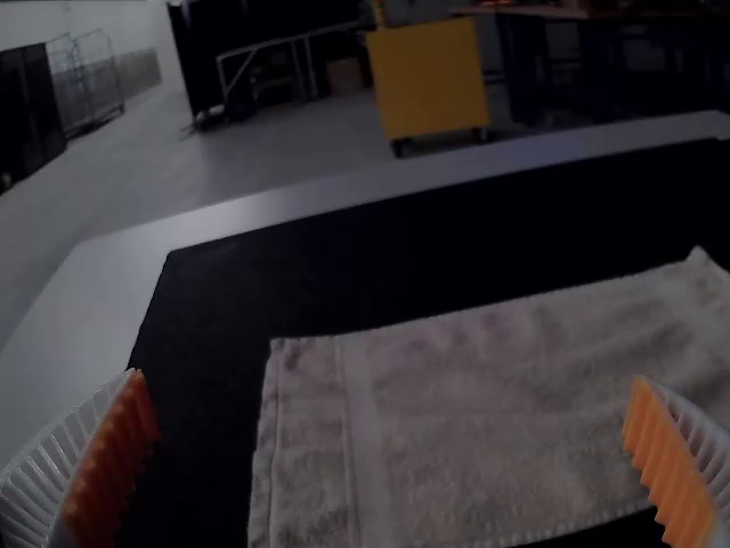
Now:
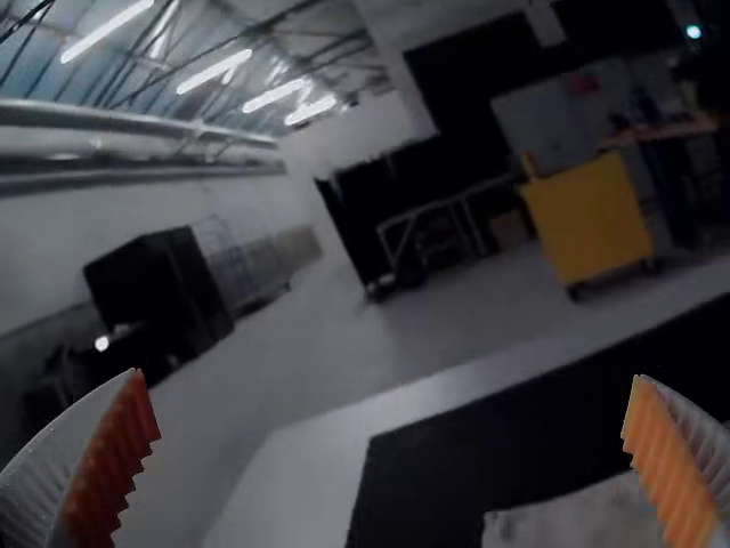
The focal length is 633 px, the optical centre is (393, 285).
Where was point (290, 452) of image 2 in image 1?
[91, 264]
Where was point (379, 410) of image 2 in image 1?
[182, 226]
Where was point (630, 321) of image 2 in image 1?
[452, 170]
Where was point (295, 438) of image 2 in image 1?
[99, 250]
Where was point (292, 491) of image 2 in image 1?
[87, 303]
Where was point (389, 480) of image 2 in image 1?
[180, 296]
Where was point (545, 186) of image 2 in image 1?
[390, 36]
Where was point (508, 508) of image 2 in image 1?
[296, 337]
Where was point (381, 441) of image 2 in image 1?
[179, 255]
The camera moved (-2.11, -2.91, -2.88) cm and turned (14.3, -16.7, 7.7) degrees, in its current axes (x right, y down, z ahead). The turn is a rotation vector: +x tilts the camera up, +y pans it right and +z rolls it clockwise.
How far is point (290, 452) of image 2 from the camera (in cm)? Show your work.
In image 1: (91, 264)
Lens distortion: too large to triangulate
Depth by eye ≈ 104.3 cm
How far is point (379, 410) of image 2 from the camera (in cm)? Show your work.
In image 1: (182, 226)
Lens distortion: too large to triangulate
Depth by eye ≈ 108.2 cm
